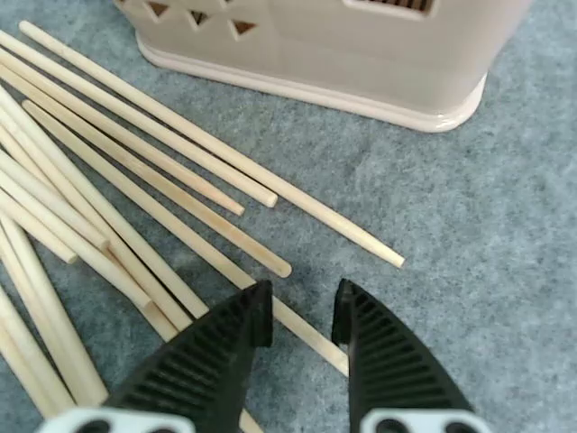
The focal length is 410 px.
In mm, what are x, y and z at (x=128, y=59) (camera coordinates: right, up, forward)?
(-73, 67, 175)

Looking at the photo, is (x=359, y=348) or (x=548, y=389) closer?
(x=359, y=348)

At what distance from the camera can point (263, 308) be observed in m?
0.116

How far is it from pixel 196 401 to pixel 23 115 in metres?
0.148

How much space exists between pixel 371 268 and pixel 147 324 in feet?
0.273

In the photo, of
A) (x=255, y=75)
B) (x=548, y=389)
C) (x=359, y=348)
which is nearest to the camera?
(x=359, y=348)

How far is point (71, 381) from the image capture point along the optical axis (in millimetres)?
140

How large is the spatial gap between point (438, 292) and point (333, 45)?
0.293 feet

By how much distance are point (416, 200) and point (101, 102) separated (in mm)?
132

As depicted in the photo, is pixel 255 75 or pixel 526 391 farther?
pixel 255 75

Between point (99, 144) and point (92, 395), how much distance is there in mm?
93

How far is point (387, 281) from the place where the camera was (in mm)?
143

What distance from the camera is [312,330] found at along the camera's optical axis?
13.9 centimetres

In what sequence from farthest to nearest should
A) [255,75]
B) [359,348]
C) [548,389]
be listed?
1. [255,75]
2. [548,389]
3. [359,348]

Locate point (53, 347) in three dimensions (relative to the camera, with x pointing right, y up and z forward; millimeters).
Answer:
(-87, -46, 144)

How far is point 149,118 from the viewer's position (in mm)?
164

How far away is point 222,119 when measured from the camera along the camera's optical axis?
164 millimetres

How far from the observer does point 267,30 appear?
13.1cm

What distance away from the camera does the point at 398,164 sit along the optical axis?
154 mm

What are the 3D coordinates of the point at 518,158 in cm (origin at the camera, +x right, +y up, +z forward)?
(8.1, 2.2, 15.0)

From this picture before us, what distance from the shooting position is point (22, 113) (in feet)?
0.544

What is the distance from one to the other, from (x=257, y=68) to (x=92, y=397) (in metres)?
0.131

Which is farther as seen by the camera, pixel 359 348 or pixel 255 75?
pixel 255 75
